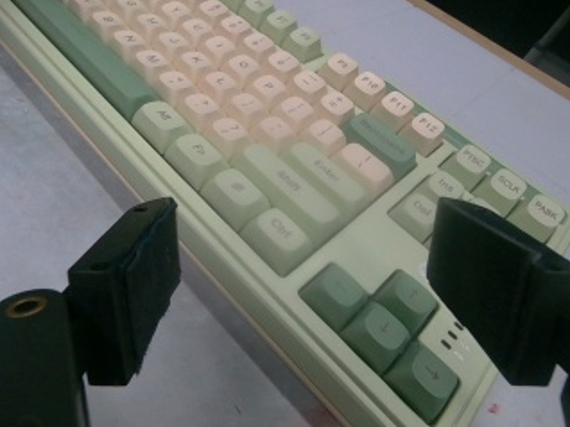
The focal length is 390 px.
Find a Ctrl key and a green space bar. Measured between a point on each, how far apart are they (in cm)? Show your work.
Ctrl key: at (273, 234), depth ≈ 13.9 cm
Green space bar: at (119, 83), depth ≈ 16.9 cm
Offset in the image plane ≈ 9.3 cm
Depth offset = 16.9 − 13.9 = 3.0 cm
Distance = √(offset in the image plane² + depth offset²) = √(9.3² + 3.0²) = 9.8 cm
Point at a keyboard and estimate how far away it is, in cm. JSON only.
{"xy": [241, 121], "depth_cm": 17.6}
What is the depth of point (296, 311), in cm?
13.0
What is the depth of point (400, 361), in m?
0.125
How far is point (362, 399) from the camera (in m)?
0.119
